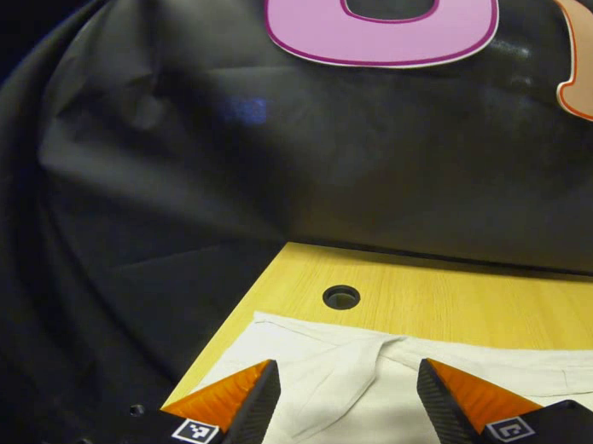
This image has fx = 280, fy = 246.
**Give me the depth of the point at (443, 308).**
25 centimetres

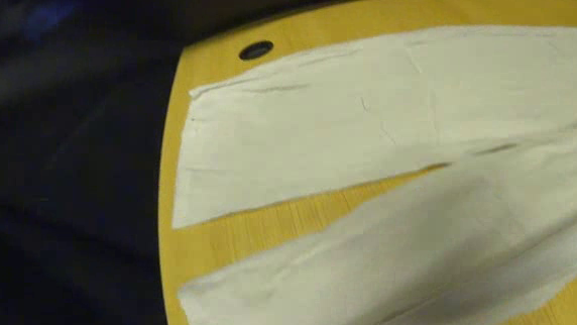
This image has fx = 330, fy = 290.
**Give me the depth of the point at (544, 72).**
30 centimetres

